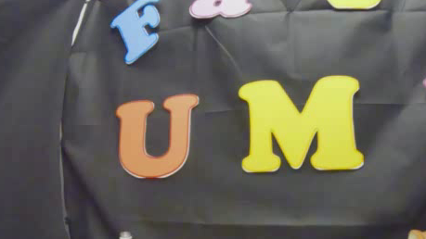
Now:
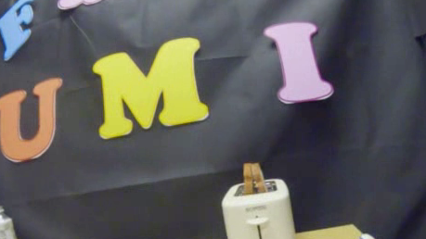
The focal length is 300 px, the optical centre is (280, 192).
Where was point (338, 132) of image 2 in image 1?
out of view
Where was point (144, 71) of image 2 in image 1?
[298, 106]
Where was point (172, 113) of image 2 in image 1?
[325, 157]
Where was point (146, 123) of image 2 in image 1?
[295, 163]
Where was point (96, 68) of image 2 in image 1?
[242, 92]
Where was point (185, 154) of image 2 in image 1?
[333, 201]
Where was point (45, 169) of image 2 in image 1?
[171, 190]
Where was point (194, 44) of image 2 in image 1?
[353, 84]
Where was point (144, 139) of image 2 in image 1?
[290, 178]
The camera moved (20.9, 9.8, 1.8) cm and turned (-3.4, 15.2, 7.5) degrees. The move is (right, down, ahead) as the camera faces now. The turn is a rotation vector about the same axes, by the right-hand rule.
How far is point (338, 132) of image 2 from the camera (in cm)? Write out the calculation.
In image 1: out of view, so can't triangulate
Depth by eye ≈ 84.9 cm
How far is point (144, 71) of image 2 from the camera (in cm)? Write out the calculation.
In image 1: (298, 106)
Lens distortion: too large to triangulate
Depth by eye ≈ 76.8 cm
